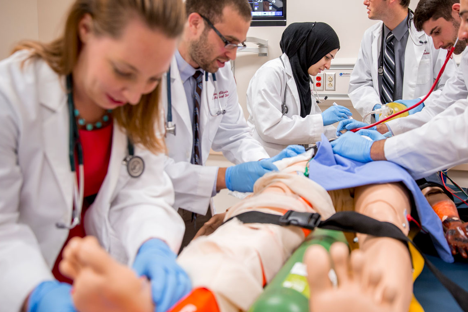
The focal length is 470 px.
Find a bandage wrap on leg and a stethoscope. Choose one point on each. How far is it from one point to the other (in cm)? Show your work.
Bandage wrap on leg: at (252, 243), depth ≈ 93.7 cm
Stethoscope: at (76, 152), depth ≈ 98.5 cm
Offset across the image ≈ 41.5 cm
Depth offset = 98.5 - 93.7 = 4.8 cm
Straight-line distance = √(offset across the image² + depth offset²) = √(41.5² + 4.8²) = 41.8 cm
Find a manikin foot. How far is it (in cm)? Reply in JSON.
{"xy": [106, 287], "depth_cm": 69.7}
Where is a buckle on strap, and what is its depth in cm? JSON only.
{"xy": [300, 219], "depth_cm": 100.8}
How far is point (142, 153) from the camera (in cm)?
110.8
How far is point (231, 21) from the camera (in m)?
1.478
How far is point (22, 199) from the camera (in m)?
0.949
